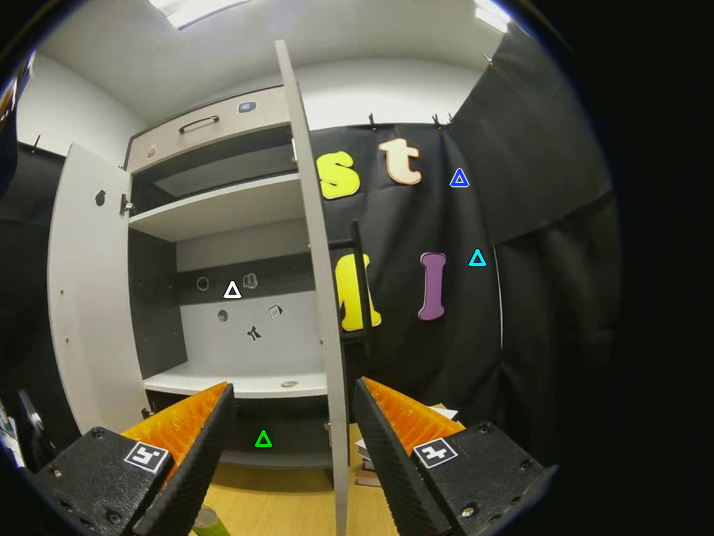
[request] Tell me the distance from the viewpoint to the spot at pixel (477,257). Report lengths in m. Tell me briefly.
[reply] That's 1.027 m.
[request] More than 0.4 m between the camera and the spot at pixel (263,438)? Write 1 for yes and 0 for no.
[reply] 1
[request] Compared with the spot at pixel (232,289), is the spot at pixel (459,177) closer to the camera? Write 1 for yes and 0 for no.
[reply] 0
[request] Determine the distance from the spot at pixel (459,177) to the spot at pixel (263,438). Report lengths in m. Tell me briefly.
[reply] It's about 1.295 m.
